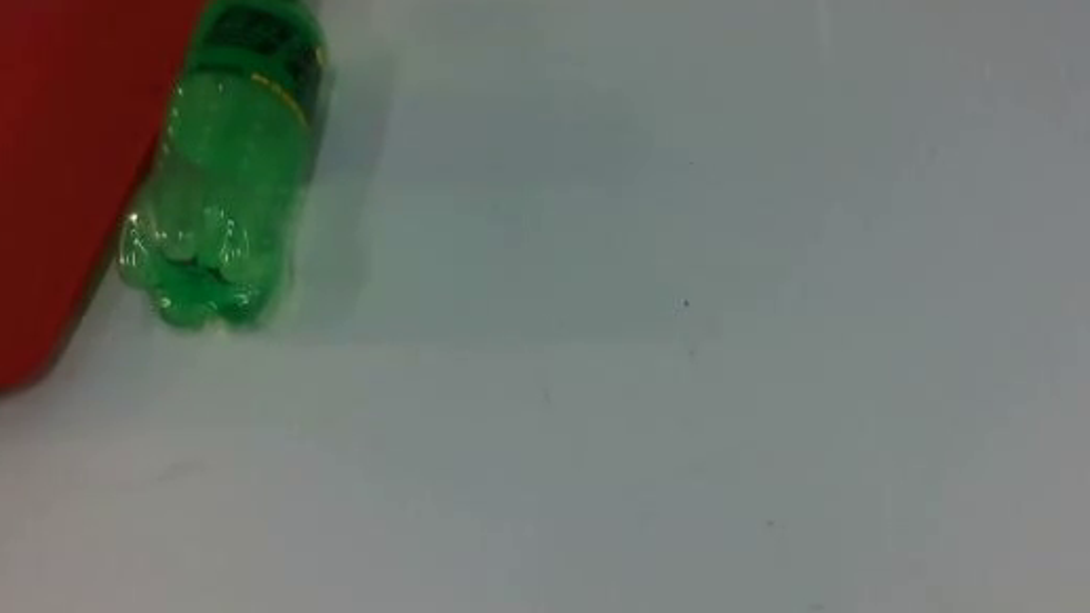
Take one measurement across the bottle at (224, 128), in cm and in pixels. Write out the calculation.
Physical span ≈ 6.4 cm
Endpoints: (170, 114), (315, 151)
Span in the image = √((315 - 170)² + (151 - 114)²) = 150 px
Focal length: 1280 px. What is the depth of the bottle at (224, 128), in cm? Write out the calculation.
Depth = focal length · physical span / span in the image = 1280 · 6.4 / 150 = 54.6 cm
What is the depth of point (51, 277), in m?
0.554
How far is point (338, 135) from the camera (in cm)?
61.4
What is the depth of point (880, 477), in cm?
47.5
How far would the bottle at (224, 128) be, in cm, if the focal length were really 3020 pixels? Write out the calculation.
Depth = focal length · physical span / span in the image = 3020 · 6.4 / 150 = 128.9 cm
